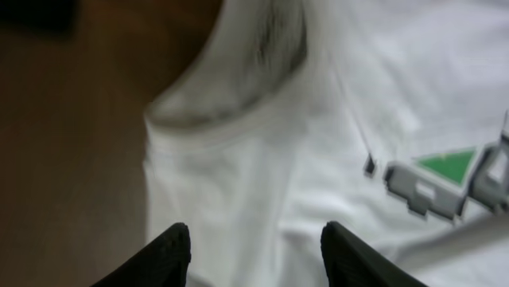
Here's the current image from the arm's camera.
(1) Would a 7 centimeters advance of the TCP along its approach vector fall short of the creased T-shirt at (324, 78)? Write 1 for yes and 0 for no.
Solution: 1
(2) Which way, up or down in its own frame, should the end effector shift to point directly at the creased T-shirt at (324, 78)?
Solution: up
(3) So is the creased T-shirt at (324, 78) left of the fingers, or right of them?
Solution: right
